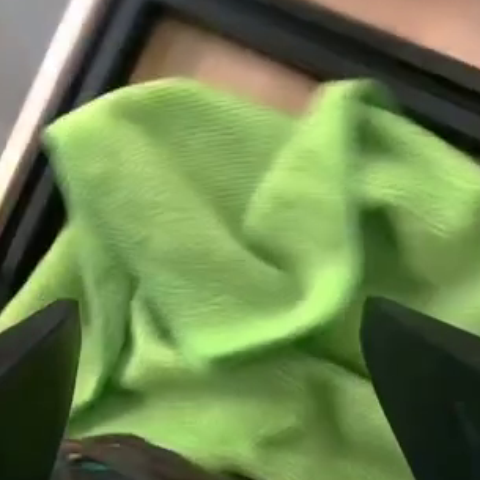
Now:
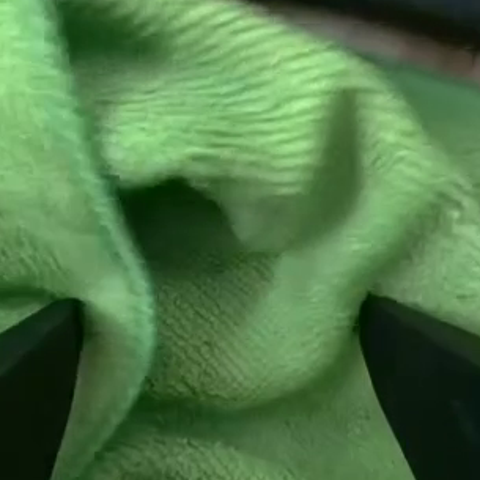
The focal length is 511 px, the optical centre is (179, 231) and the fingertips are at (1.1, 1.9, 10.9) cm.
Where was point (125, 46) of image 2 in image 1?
[380, 145]
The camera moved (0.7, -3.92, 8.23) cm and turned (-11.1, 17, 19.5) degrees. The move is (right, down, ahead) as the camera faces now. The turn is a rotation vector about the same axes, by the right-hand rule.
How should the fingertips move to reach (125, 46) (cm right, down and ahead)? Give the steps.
In image 1: (380, 145)
Lens distortion: small
Corrected for the turn = (380, 145) rotated by (11.1, -17, -19.5) degrees = (172, 10)
Parallax in x = 172 - 125 = 47 px
Pixels from centre = 172 - 179 = -7 px
Depth = (focal length * move right - pixels from centre * move ahead) / parallax = (511 * 0.7 - (-7) * 8.23) / 47 = (357.7 - (-57.61)) / 47 = 415.31 / 47 = 8.8 cm
Right of the camera = (x - centre x) * depth / focal length = (125 - 179) * 8.8 / 511 = -0.9 cm
Down from the camera = (y - centre y) * depth / focal length = (46 - 231) * 8.8 / 511 = -3.2 cm
From the fingertips = (right, down, depth) - fingertips = (-0.9, -3.2, 8.8) - (1.1, 1.9, 10.9) = (-2.0, -5.1, -2.1) cm
Between the fingers? no
